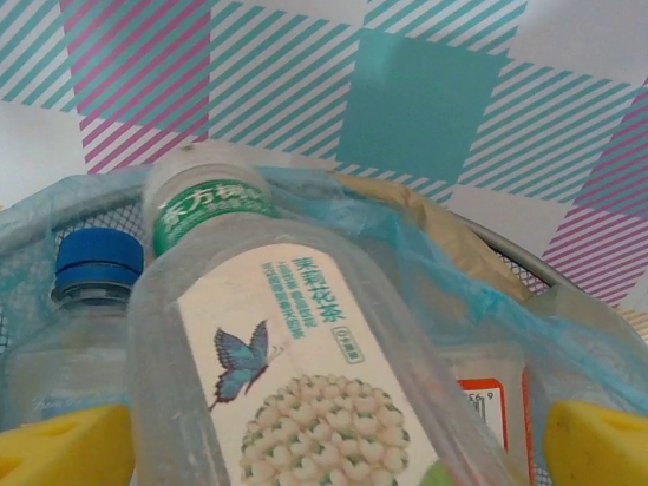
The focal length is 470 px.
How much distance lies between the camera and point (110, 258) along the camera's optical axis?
172 mm

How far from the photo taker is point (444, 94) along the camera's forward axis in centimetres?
29.1

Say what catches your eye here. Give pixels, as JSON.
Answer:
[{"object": "blue-capped clear bottle", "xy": [90, 287]}, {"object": "clear butterfly-labelled bottle", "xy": [302, 381]}]

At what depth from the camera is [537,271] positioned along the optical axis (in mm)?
208

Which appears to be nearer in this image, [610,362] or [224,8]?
[610,362]

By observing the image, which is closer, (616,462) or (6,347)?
(616,462)

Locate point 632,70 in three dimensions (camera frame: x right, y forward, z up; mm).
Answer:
(185, 275, 104)

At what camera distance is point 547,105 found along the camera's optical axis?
0.291 meters

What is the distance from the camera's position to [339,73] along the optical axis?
286 millimetres

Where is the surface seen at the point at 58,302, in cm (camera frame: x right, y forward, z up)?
(-9.6, 16.7, -2.2)

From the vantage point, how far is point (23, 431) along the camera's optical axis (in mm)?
78

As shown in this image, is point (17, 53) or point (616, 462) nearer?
point (616, 462)

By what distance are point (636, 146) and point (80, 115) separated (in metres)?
0.371

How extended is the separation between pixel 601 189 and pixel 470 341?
0.203 metres

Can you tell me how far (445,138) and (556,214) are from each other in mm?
107

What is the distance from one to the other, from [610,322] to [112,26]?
0.304 m

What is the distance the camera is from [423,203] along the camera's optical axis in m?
0.227

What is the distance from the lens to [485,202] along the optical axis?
1.099 feet
